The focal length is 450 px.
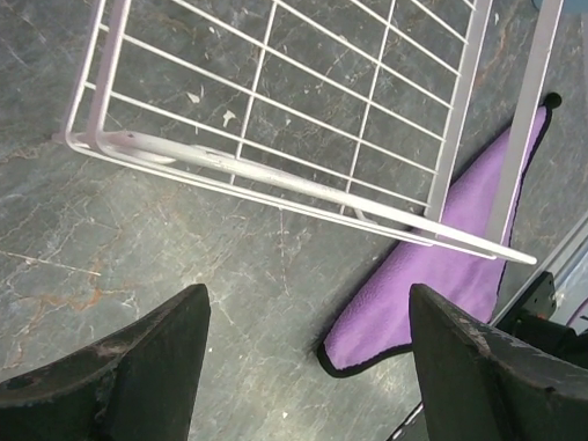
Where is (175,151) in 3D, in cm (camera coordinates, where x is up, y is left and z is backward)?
(2.0, 3.4, -13.1)

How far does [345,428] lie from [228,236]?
22.4 cm

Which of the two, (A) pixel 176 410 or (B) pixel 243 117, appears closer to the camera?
(A) pixel 176 410

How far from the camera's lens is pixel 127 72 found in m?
0.251

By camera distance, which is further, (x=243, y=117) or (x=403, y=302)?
(x=403, y=302)

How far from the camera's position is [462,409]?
0.302 feet

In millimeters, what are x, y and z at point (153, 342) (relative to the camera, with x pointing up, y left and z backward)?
(-26, 30, -96)

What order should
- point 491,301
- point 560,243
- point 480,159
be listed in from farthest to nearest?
point 560,243 → point 491,301 → point 480,159

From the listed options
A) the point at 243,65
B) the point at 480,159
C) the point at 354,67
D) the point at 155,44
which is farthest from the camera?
the point at 480,159

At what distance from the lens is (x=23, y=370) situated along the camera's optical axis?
243 mm

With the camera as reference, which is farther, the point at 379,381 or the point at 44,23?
the point at 379,381

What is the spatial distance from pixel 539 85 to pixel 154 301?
0.949 ft

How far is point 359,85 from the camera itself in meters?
0.350

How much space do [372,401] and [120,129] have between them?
324 mm

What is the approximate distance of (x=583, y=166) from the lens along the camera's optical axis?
0.613 meters

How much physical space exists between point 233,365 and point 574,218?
546mm

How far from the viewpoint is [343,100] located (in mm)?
343

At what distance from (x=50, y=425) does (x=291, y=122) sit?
0.278m

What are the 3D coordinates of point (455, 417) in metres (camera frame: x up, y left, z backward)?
(-0.043, -0.035, -0.096)

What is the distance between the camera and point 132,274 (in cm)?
27.0

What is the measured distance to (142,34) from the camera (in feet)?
0.829

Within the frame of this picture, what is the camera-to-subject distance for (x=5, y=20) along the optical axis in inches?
8.52

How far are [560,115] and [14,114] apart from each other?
1.896 ft
